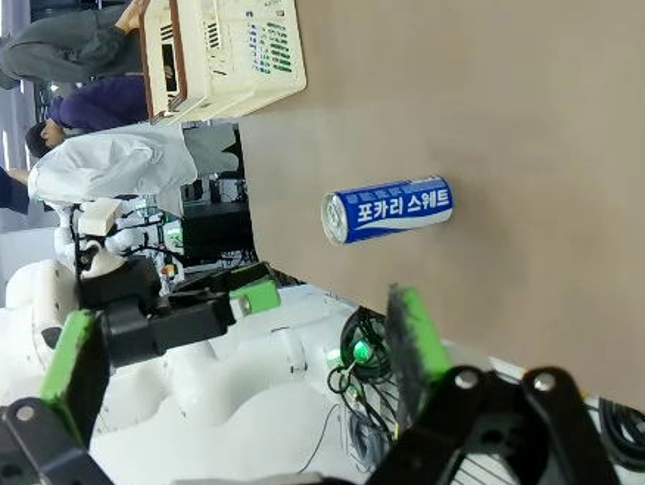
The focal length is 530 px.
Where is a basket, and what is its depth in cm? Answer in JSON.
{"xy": [221, 27], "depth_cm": 78.9}
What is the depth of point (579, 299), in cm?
36.8
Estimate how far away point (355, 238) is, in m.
0.502
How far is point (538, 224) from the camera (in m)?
0.411
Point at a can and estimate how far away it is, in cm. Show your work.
Pixel: (388, 210)
Edges: (384, 185), (391, 233)
Apparent size = √((391 − 384)² + (233 − 185)²) = 49 px
Real size ≈ 4.8 cm
Distance from the camera = focal length × real size ÷ apparent size = 530 × 4.8 ÷ 49 = 51.9 cm
